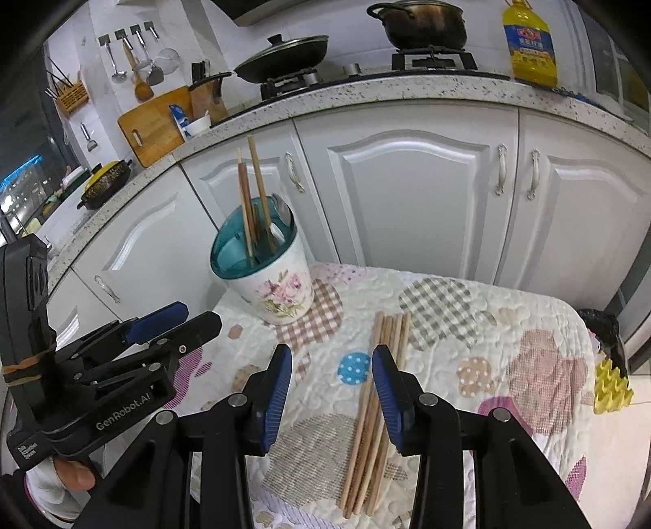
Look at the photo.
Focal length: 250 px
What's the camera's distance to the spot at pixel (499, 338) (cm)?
The depth is 24.3 cm.
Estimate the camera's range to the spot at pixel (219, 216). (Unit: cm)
Roughly 78.6 cm.
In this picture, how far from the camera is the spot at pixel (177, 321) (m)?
It's 0.181 m away.
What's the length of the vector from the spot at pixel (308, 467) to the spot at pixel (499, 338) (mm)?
My estimate is 259 mm.
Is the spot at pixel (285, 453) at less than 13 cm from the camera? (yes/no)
No.
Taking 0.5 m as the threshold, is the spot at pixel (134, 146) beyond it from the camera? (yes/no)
Yes.
